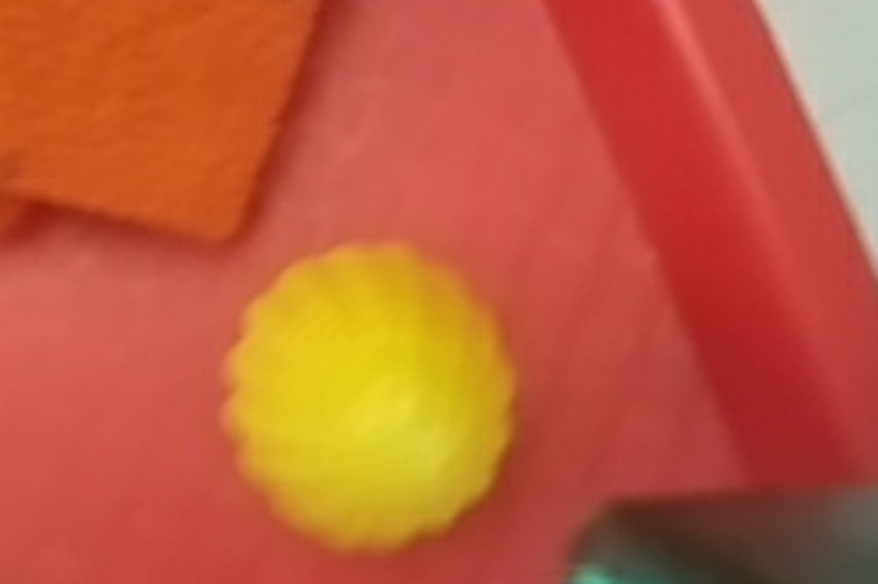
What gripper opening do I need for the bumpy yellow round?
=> 3.3cm.
